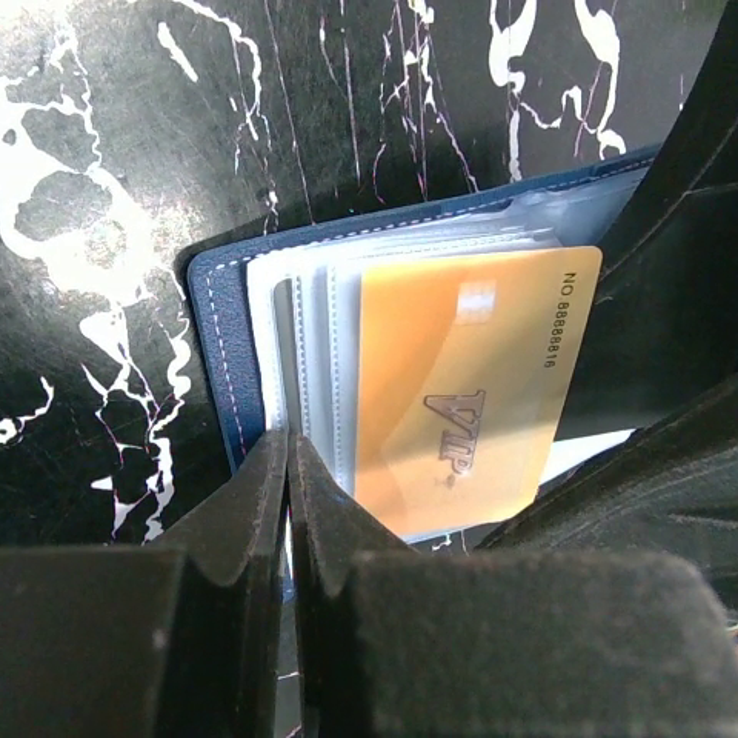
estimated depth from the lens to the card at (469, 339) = 13.9 centimetres
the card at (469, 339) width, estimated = 5.3 centimetres
